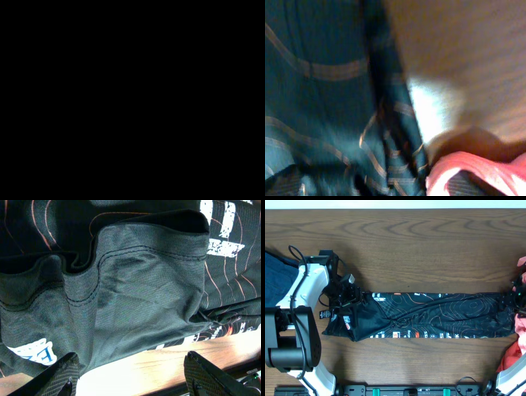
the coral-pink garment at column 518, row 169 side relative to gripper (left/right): right
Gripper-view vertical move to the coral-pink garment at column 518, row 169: up
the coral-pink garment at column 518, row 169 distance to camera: 85 millimeters
